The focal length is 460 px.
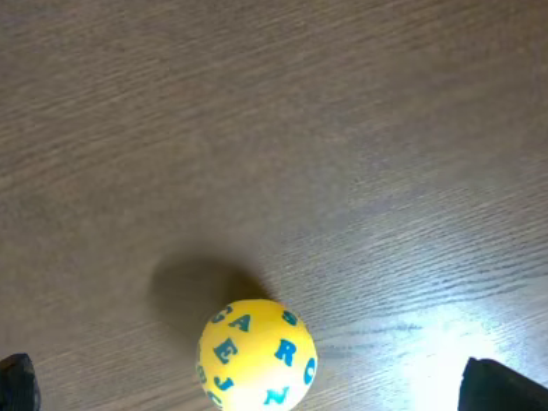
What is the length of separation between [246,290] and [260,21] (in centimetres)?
16.0

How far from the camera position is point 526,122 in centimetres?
29.4

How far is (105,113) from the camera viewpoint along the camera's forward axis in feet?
0.842

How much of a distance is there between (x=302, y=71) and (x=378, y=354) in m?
0.188

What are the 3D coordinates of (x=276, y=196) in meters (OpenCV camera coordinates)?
(0.001, -0.005, 0.277)

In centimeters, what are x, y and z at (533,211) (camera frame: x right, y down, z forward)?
(17.0, 0.4, 30.3)

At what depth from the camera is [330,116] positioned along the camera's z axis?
27.6 cm

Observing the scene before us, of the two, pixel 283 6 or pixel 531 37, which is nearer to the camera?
pixel 283 6

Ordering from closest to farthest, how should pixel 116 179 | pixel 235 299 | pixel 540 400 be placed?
1. pixel 540 400
2. pixel 116 179
3. pixel 235 299

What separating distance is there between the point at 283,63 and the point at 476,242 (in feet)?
0.554

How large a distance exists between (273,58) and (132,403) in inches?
9.10

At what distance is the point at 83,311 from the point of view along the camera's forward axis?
0.270 m

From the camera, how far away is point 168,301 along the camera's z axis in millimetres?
276

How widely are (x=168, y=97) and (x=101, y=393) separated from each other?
0.618 feet

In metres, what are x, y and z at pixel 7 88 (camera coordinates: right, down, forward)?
(-0.149, -0.065, 0.247)

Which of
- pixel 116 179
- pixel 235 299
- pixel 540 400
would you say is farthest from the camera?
pixel 235 299

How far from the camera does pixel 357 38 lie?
272 mm

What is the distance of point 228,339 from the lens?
23.2 cm

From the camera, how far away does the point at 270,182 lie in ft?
0.904

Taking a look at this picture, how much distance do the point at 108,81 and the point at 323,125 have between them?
0.418 ft

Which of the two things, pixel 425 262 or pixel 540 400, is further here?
pixel 425 262

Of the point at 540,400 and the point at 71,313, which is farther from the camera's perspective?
the point at 71,313

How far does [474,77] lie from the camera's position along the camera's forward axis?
28.5cm
